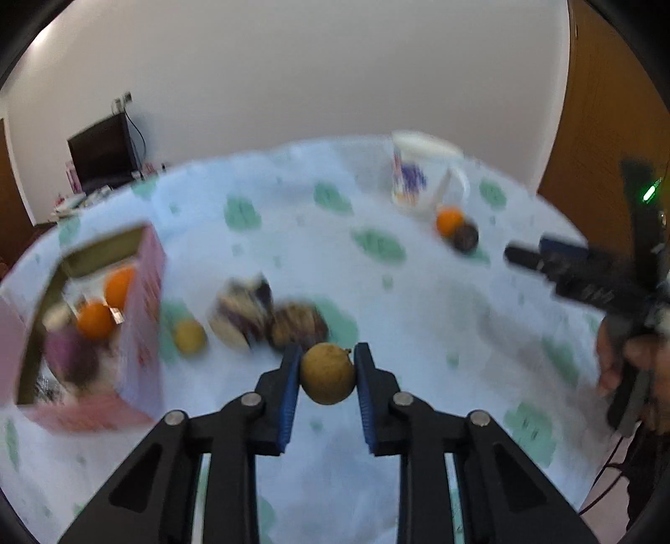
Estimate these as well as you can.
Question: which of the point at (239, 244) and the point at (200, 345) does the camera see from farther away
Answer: The point at (239, 244).

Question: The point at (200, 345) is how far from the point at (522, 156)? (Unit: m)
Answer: 1.657m.

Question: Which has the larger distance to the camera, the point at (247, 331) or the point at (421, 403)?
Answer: The point at (247, 331).

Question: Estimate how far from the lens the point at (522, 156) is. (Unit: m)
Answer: 1.001m.

